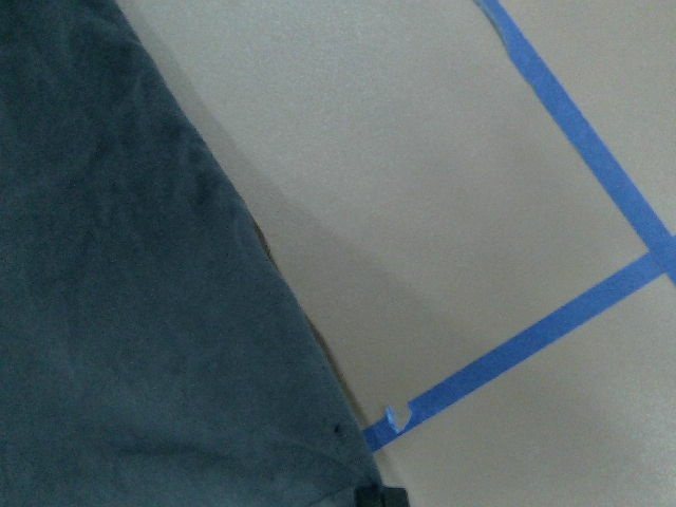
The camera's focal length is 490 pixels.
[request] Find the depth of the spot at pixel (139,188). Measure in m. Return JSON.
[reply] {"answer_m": 0.222}
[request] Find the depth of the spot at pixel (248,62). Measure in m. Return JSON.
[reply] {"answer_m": 0.221}
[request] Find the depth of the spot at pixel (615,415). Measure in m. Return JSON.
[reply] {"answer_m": 0.192}
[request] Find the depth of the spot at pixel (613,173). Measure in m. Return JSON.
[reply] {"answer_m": 0.195}
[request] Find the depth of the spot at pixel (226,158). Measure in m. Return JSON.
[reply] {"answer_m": 0.220}
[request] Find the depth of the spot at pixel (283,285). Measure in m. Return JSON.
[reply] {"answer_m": 0.205}
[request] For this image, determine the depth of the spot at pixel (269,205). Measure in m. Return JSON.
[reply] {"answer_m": 0.217}
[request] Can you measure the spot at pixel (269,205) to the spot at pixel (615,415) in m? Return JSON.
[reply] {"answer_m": 0.165}
